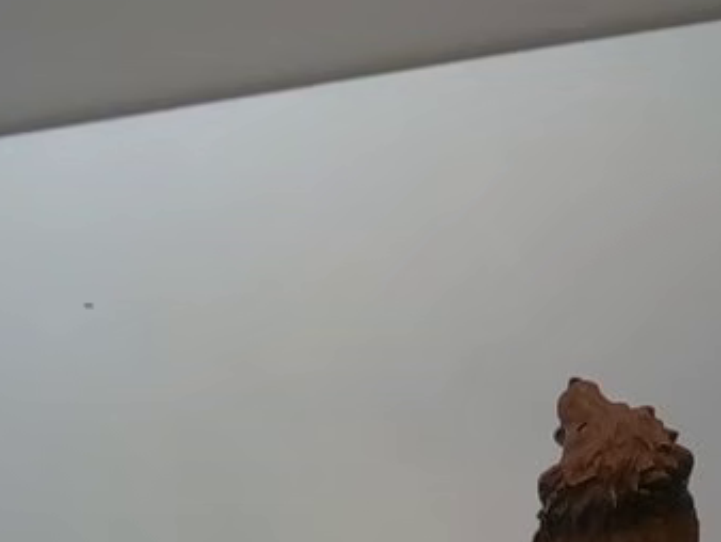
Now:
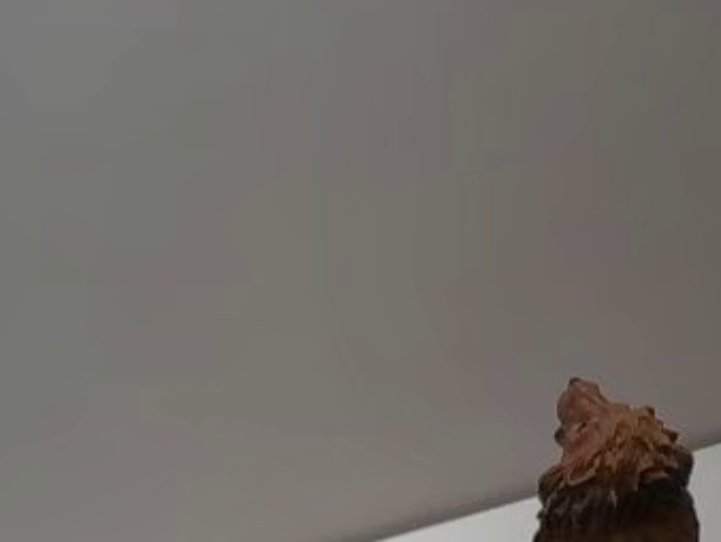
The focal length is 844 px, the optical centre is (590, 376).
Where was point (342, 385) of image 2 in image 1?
out of view
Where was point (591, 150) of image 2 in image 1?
out of view
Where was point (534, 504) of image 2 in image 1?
[678, 30]
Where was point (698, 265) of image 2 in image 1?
out of view
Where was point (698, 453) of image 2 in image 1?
out of view
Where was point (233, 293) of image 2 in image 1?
out of view
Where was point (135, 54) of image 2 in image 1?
out of view
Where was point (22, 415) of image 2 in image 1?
out of view
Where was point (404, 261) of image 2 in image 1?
out of view
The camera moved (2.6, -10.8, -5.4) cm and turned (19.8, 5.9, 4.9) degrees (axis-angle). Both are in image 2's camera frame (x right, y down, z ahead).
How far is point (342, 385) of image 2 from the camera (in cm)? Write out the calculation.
Same point in image 1: out of view, so can't triangulate
Estimated depth ≈ 48.3 cm
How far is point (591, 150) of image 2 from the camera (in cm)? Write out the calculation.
Same point in image 1: out of view, so can't triangulate
Estimated depth ≈ 49.0 cm
